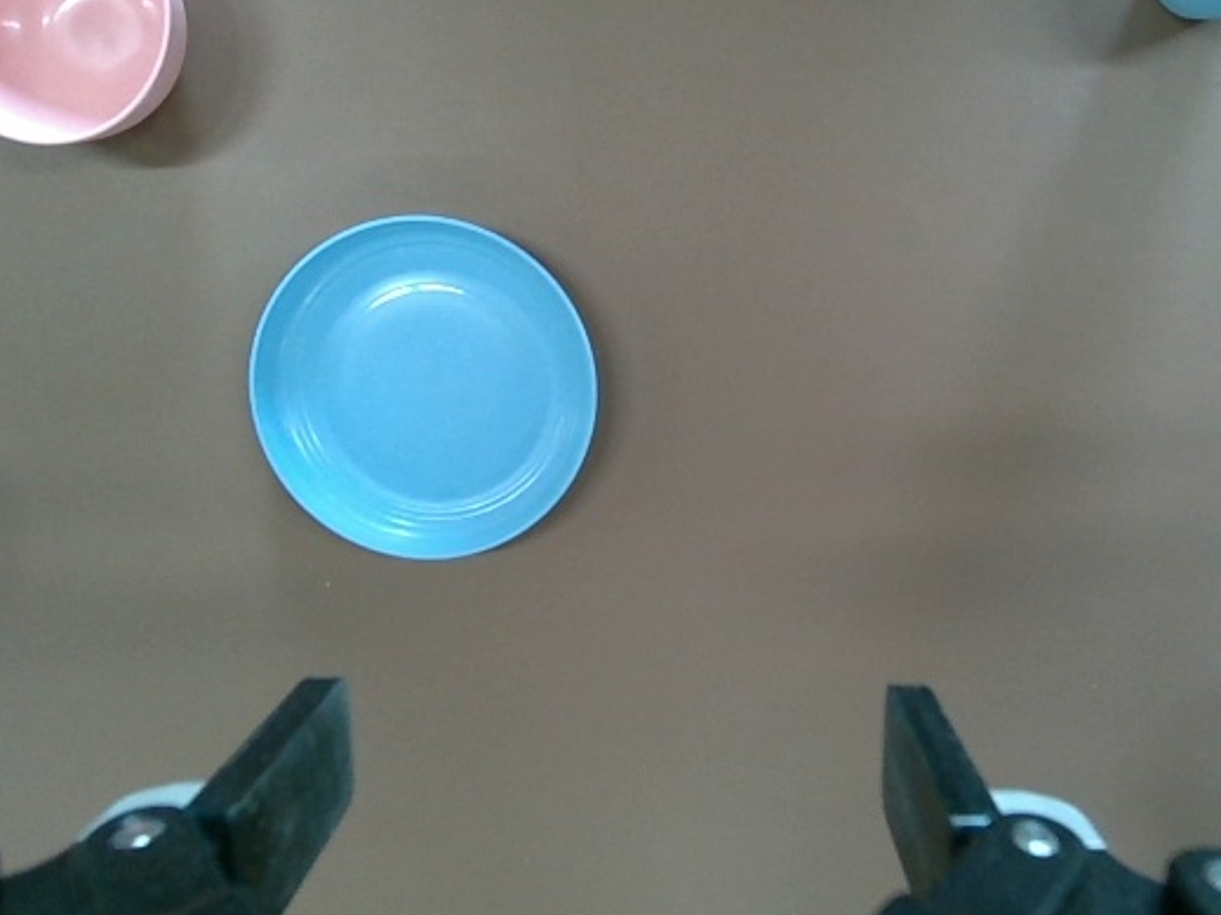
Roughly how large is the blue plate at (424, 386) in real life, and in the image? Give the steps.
Physical size: about 20.1 cm
Edges: (248, 388), (598, 388)
Size in the image = 598 - 248 = 350 px
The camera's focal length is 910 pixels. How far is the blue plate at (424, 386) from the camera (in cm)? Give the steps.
Depth = focal length * physical size / size in the image = 910 * 20.1 / 350 = 52.3 cm
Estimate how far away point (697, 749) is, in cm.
56.7
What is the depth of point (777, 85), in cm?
51.9
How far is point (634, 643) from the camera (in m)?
0.559
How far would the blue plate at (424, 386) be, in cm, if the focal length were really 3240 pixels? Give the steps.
Depth = focal length * physical size / size in the image = 3240 * 20.1 / 350 = 186.1 cm
